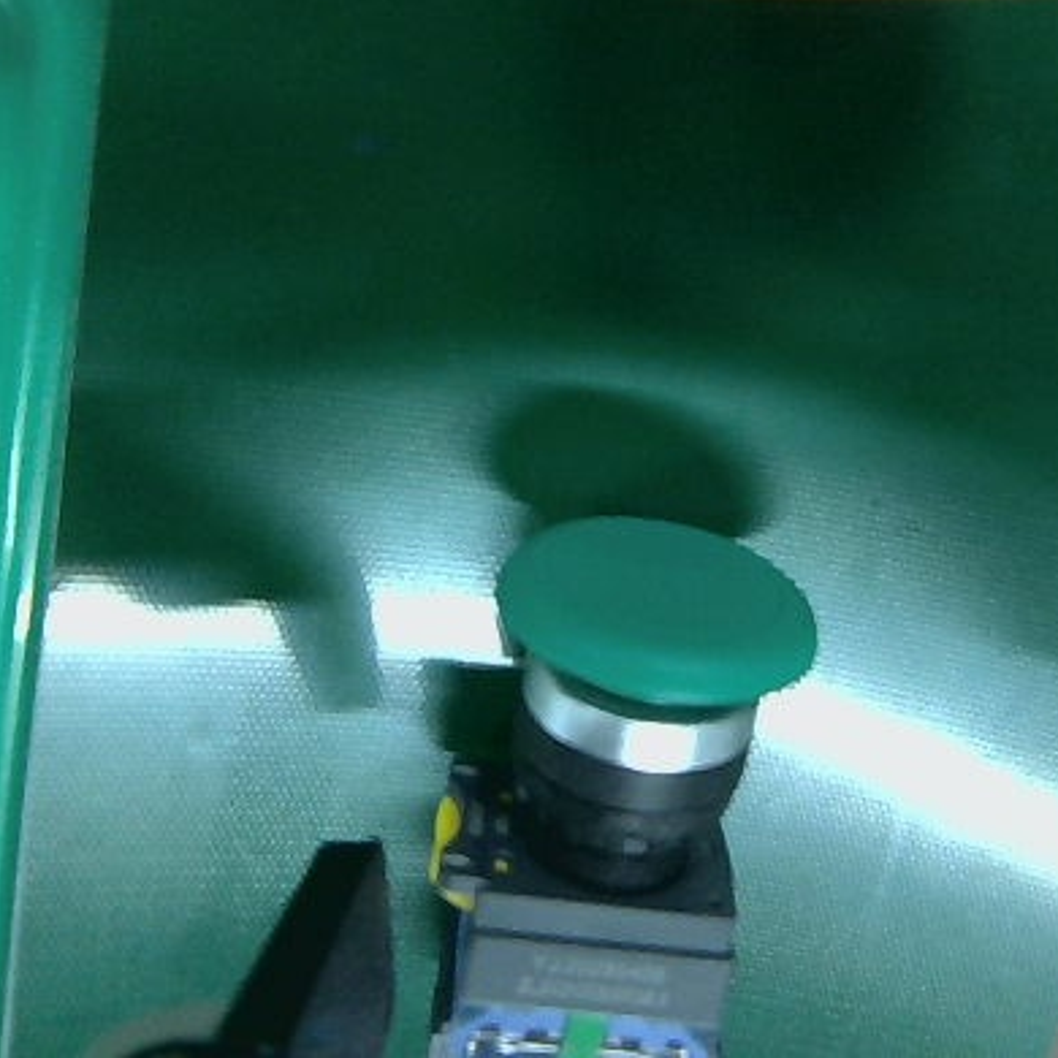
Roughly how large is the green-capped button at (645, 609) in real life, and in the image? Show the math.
True size ≈ 3.6 cm
Endpoints: (503, 574), (813, 651)
Apparent size = sqrt((813 - 503)^2 + (651 - 574)^2) = 319 px
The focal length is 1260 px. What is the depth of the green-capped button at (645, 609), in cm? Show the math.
Distance from the camera = focal length * true size / apparent size = 1260 * 3.6 / 319 = 14.2 cm
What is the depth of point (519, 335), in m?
0.151
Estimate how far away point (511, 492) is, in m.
0.156
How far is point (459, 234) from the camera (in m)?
0.147
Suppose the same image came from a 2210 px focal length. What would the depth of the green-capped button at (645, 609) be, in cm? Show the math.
Distance from the camera = focal length * true size / apparent size = 2210 * 3.6 / 319 = 24.9 cm
